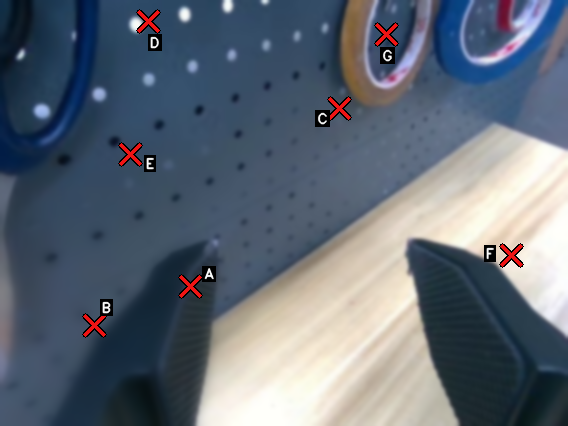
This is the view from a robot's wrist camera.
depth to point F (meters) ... 0.37
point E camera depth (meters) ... 0.19
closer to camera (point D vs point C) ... point D
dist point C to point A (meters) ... 0.24
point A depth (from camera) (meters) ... 0.08
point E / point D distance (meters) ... 0.06
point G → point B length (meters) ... 0.28
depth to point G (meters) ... 0.27
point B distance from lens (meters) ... 0.23
